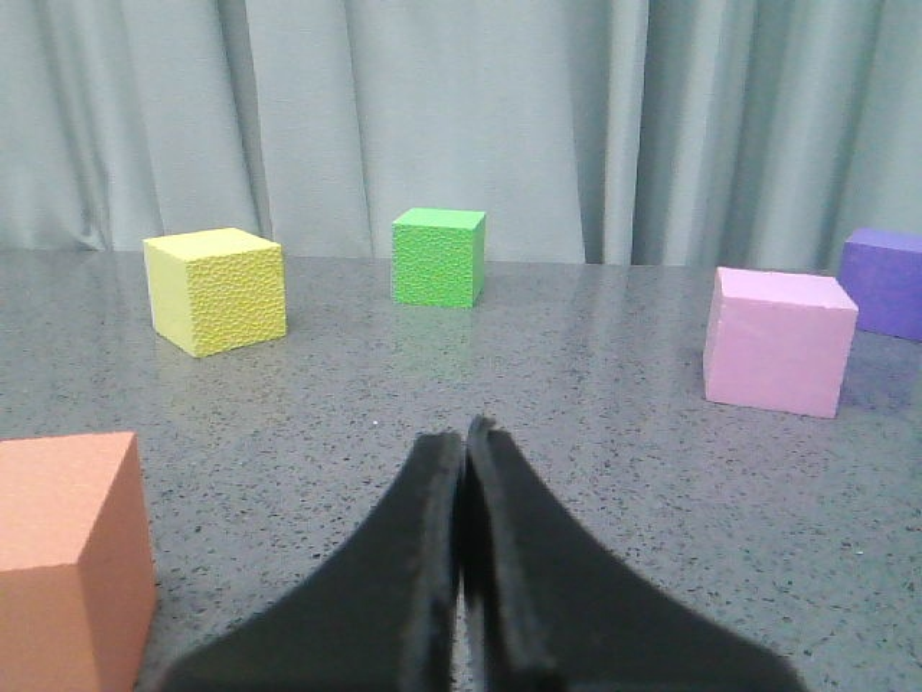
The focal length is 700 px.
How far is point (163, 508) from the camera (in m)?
0.28
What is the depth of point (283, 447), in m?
0.32
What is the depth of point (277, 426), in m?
0.34
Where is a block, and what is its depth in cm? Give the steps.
Position in the image: (216, 281)
Edges: (151, 300), (283, 283)
Apparent span = √((283 − 151)² + (300 − 283)²) = 133 px
Real span ≈ 8.2 cm
Depth = focal length × real span ÷ apparent span = 700 × 8.2 ÷ 133 = 43.2 cm
